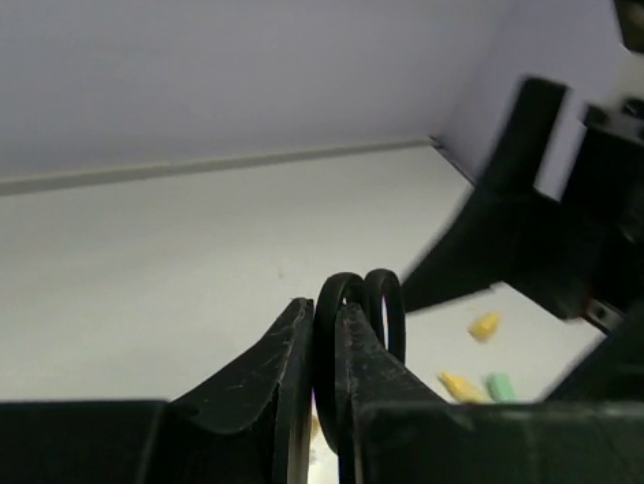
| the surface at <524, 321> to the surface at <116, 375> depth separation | 0.238 m |
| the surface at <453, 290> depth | 0.241 m |
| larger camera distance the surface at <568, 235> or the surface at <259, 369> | the surface at <568, 235> |
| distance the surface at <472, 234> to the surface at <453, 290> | 0.028 m |
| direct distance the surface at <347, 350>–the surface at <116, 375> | 0.427 m |
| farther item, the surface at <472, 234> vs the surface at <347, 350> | the surface at <472, 234> |
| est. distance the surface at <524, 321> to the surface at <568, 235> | 0.515 m |
